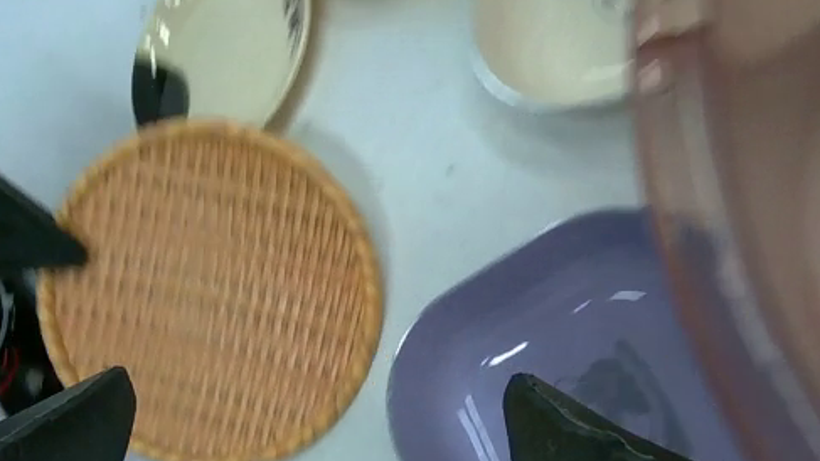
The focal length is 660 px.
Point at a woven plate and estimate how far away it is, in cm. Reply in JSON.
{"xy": [231, 288], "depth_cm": 34.8}
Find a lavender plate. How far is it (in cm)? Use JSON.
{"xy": [571, 310], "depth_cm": 27.3}
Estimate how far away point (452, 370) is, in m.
0.290
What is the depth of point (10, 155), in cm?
56.5
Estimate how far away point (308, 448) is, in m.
0.342
